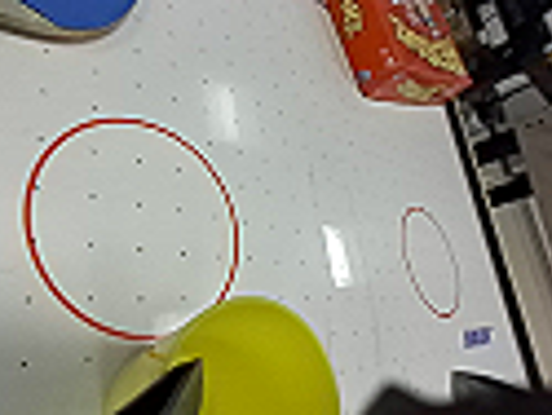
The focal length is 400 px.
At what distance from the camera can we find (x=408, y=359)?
0.351 m

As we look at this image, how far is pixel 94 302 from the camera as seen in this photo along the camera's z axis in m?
0.180

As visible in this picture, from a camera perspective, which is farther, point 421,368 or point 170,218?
point 421,368

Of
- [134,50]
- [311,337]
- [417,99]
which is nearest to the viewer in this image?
[311,337]

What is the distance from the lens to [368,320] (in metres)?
0.328

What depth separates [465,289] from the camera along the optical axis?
0.485 metres

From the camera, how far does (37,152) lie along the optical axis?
0.598ft

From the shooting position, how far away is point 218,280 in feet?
0.766

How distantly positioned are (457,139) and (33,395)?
0.642 meters

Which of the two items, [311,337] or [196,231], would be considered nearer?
[311,337]

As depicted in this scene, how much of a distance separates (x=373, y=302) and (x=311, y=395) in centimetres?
18.4

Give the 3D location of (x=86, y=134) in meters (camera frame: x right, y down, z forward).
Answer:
(-0.098, -0.038, 0.202)

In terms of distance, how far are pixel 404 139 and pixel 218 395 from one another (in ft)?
1.322

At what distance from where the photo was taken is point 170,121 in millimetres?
244

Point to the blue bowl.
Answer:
(81, 11)

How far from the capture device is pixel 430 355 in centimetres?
38.0

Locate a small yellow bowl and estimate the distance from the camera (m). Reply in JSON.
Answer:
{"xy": [253, 359], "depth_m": 0.177}

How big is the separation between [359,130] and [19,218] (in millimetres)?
330

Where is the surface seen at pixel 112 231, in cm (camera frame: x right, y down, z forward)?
(-8.2, 1.2, 19.7)
